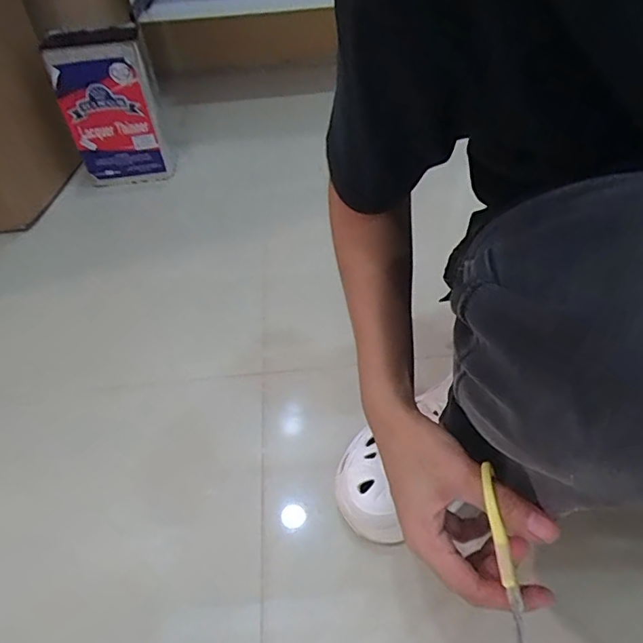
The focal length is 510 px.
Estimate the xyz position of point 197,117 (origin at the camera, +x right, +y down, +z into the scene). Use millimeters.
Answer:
(-280, -461, 1150)

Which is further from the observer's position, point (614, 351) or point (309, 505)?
point (309, 505)

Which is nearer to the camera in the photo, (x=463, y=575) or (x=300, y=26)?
(x=463, y=575)

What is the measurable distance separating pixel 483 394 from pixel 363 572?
0.324 metres

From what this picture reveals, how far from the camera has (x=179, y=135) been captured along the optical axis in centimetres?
107.8

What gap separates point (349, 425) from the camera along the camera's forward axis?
57.0 cm

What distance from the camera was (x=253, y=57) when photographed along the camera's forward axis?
132.2 cm

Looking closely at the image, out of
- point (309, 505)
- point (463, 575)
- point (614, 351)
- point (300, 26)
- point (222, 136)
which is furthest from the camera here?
point (300, 26)

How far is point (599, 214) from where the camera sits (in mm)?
168

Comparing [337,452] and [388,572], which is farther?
[337,452]

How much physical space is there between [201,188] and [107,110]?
29.8 cm

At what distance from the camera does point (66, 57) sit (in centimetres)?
79.7

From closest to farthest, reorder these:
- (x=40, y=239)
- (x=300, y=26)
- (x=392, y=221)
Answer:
1. (x=392, y=221)
2. (x=40, y=239)
3. (x=300, y=26)

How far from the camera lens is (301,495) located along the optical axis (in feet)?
1.693

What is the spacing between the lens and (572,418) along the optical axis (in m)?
0.157

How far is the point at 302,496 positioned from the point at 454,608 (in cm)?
17.0

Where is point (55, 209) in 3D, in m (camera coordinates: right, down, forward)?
(-0.466, -0.196, 0.892)

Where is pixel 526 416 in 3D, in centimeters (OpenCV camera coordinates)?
(7.0, 3.2, 17.3)

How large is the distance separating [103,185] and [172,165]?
13.2cm

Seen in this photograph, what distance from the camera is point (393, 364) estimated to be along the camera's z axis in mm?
363

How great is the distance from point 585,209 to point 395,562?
15.40 inches

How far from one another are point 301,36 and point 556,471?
4.929ft

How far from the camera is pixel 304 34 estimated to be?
4.635 feet
